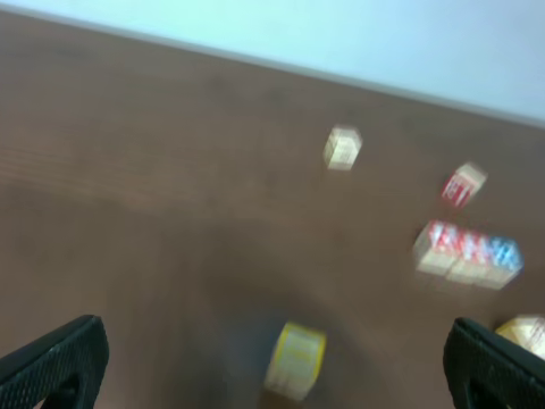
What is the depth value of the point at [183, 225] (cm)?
I'd say 33.7 cm.
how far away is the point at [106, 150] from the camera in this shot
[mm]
Roughly 383 mm.
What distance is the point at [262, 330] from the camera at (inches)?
I'd estimate 11.2 in.
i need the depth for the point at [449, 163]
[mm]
501 mm.
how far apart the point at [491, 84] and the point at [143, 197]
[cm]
That's roughly 62.1 cm.
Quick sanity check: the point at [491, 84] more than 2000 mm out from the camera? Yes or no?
No
